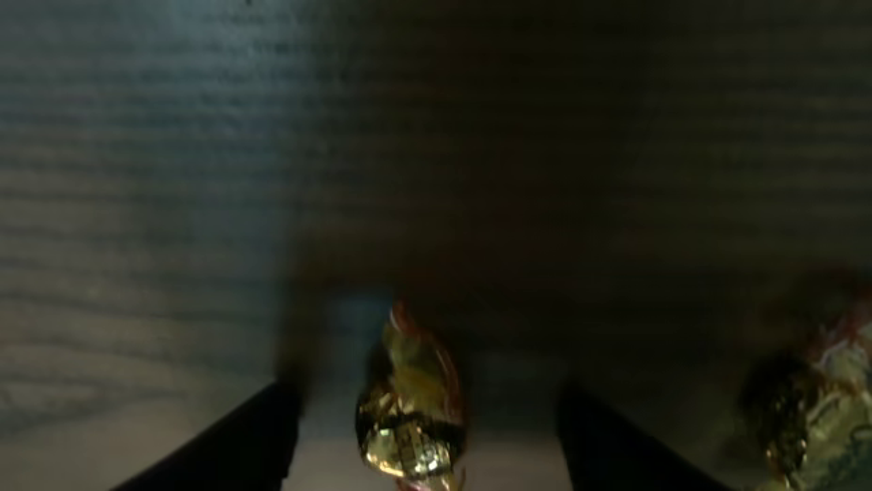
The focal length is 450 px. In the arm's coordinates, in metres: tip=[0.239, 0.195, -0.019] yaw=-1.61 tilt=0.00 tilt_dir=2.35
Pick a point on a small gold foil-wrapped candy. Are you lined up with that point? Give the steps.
Small gold foil-wrapped candy: pixel (410, 424)
Spot straight below the gripper: (435, 386)
Error right in the picture ≈ -0.003 m
Error up in the picture ≈ 0.009 m (as if seen from straight overhead; perspective puts the point's pixel below the landing spot)
Picture right, in the arm's axes = (cos(yaw), sin(yaw)) = (cos(-1.61), sin(-1.61)) = (-0.039, -0.999)
Picture up, in the arm's axes = (-sin(yaw), cos(yaw)) = (0.999, -0.039)
Move = error right × picture right + error up × picture up = -0.003 × (-0.039, -0.999) + 0.009 × (0.999, -0.039) = (0.009, 0.003) m
New position = tip + move = (0.239, 0.195) + (0.009, 0.003) = (0.248, 0.198) m
Distance to move = √(0.009² + 0.003²) = 0.009 m
Lined up (within 0.02 m)? 0.009 < 0.02, so yes
